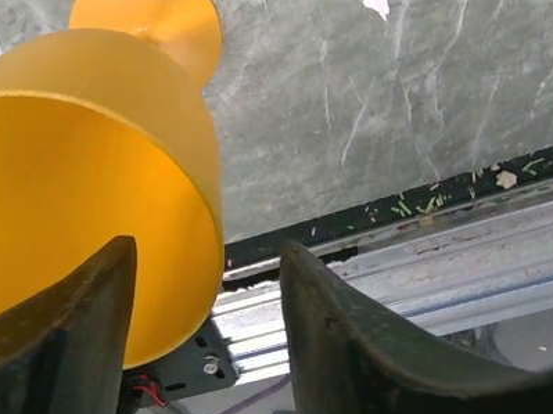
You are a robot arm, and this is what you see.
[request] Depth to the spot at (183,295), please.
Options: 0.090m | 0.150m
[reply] 0.150m
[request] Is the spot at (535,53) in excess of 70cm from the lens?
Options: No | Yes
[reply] No
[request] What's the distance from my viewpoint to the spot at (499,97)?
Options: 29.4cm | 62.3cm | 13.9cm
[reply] 29.4cm
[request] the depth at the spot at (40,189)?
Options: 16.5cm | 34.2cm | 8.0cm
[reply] 16.5cm
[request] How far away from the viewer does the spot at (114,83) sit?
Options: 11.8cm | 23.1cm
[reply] 11.8cm
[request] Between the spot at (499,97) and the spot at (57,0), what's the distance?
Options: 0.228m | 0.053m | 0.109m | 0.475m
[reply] 0.228m
